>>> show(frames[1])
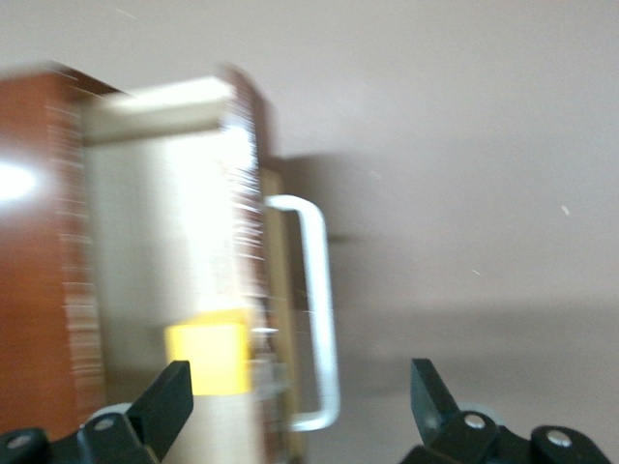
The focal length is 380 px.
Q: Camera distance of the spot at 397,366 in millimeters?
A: 400 mm
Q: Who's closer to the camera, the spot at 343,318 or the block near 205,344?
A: the block near 205,344
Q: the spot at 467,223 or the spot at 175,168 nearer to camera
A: the spot at 175,168
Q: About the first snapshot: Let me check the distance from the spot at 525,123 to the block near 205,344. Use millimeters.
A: 354 mm
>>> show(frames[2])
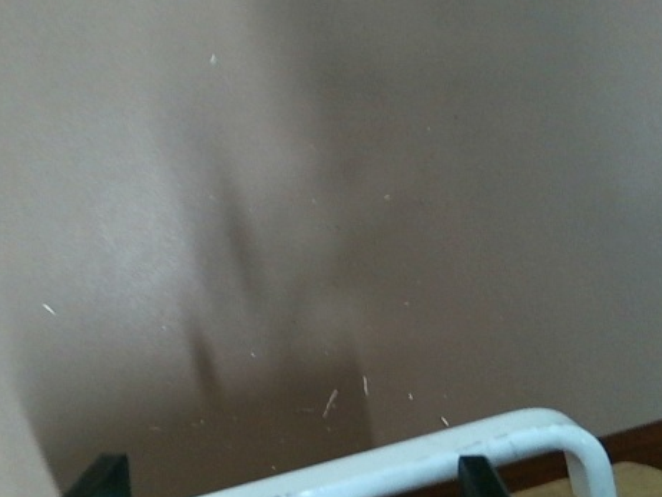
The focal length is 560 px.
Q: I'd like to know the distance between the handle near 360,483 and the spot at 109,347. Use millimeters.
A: 178 mm
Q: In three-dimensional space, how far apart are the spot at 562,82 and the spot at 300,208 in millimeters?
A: 145 mm
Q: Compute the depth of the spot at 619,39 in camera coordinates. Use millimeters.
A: 282 mm
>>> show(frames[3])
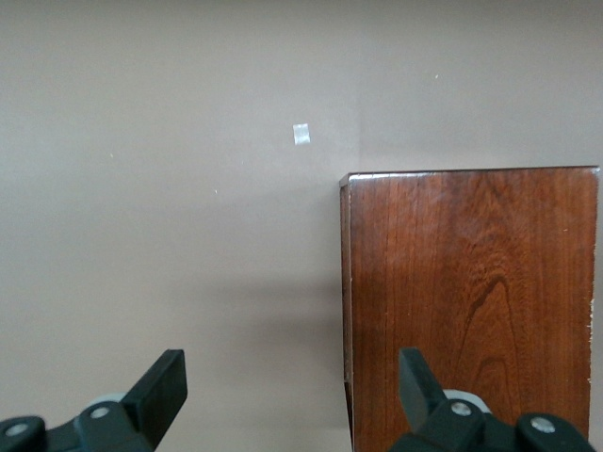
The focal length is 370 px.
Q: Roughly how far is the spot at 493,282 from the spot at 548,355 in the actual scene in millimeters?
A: 103 mm
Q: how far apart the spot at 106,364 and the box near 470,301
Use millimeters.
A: 593 mm
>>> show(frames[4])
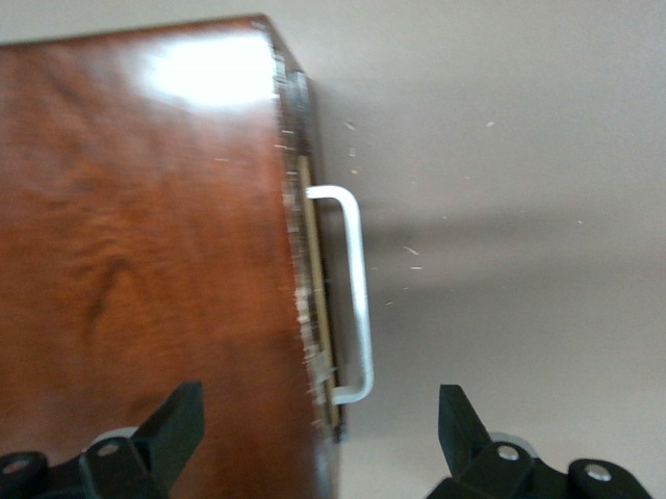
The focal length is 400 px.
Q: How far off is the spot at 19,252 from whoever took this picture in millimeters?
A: 226 mm
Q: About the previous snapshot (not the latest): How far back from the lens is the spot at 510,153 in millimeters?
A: 574 mm
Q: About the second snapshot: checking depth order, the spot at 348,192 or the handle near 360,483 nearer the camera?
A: the handle near 360,483
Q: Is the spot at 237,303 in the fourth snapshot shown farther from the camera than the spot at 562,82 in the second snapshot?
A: no
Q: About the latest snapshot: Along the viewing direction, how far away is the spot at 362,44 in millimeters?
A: 384 mm
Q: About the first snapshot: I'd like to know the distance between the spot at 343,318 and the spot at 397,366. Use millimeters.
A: 77 mm
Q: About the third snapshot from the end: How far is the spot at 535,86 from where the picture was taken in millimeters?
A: 281 mm
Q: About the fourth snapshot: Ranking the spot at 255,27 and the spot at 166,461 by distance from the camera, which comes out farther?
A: the spot at 255,27
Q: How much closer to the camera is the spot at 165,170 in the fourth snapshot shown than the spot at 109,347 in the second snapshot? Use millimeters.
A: 65 mm
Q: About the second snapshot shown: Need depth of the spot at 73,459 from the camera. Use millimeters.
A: 283 mm
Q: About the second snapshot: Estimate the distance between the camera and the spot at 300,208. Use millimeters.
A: 277 mm
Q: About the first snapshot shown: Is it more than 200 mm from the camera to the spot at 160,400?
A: no
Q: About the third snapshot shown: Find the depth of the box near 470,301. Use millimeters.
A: 386 mm
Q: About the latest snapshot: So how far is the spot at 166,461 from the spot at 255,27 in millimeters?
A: 188 mm
